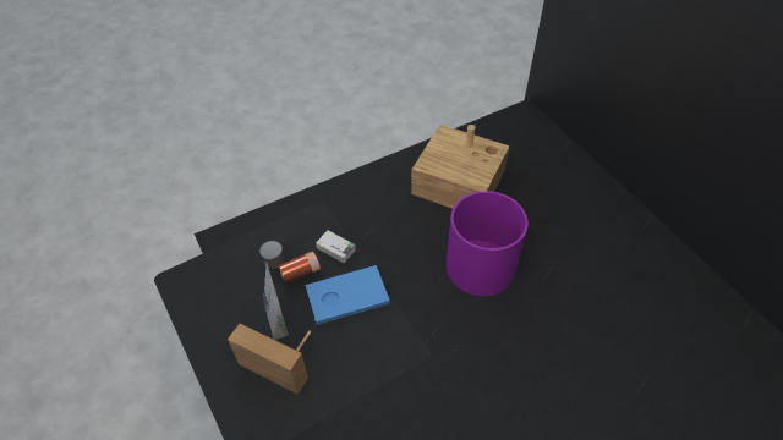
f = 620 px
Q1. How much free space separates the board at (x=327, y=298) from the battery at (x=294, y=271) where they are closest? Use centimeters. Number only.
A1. 1.6

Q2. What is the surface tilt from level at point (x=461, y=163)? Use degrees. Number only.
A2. 0

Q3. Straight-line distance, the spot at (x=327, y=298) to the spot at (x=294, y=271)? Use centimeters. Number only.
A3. 6.9

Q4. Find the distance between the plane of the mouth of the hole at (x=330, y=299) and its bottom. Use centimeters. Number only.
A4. 0.4

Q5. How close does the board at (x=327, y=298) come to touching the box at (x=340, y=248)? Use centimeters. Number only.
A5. 2.7

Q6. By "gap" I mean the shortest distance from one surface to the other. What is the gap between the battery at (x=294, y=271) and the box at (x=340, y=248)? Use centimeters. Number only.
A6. 2.1

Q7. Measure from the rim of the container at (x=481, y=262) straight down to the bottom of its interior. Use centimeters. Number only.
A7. 12.3

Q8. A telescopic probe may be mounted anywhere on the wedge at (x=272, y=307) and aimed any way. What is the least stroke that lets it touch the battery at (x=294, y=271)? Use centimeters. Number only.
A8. 2.4

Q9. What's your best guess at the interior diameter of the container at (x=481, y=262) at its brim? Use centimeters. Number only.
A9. 10.8

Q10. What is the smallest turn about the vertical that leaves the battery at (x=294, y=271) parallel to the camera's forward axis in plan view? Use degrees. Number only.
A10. 63

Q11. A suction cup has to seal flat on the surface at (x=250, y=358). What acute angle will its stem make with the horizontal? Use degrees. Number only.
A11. 0

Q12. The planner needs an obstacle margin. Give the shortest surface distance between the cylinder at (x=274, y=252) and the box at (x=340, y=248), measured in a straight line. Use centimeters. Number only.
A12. 5.7

